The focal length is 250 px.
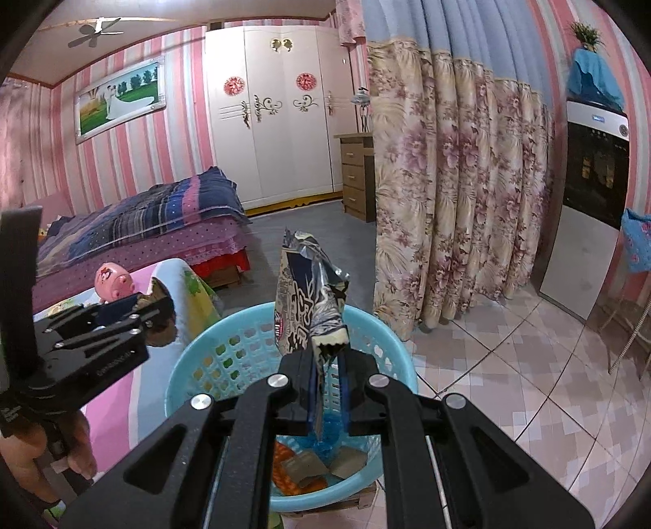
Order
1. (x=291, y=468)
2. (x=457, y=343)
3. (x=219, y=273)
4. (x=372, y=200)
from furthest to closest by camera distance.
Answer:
1. (x=372, y=200)
2. (x=219, y=273)
3. (x=457, y=343)
4. (x=291, y=468)

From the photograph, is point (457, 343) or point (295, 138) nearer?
point (457, 343)

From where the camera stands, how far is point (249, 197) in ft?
7.908

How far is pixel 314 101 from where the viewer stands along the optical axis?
2.230 meters

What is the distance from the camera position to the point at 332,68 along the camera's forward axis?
2127 mm

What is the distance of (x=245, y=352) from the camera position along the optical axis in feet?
1.013

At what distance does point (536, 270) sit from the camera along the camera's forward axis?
3.640 ft

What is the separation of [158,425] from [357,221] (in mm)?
2026

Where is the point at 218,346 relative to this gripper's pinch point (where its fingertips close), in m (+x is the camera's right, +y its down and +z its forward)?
(-0.134, 0.061, 0.150)

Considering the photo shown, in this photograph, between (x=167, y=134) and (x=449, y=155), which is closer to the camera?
(x=449, y=155)

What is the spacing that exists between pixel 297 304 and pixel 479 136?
2.428ft

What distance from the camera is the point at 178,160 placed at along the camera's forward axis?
2402 millimetres

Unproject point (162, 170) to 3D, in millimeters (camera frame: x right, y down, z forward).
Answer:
(-1949, -1150, 2360)

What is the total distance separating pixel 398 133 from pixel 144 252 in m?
1.160

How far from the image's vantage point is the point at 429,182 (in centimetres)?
57.5

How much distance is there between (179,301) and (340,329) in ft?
1.280

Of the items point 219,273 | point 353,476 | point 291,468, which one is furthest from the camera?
point 219,273

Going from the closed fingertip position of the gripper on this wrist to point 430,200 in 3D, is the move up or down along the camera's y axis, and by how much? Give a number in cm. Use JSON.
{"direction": "up", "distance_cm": 21.4}

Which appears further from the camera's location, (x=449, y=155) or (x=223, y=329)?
(x=449, y=155)

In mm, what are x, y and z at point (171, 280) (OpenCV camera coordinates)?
(-307, 27, 429)

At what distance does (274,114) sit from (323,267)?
2.585 m

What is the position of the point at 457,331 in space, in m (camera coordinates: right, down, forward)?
(0.513, 0.251, 0.866)

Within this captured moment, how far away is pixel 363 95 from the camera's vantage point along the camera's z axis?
173.8 cm

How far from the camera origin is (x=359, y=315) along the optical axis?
28.7 centimetres

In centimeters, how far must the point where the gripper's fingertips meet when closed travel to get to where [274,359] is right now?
24.1

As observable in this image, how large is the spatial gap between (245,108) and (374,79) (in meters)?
2.064

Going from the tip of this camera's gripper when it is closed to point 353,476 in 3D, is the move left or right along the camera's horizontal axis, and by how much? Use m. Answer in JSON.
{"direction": "right", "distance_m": 0.018}
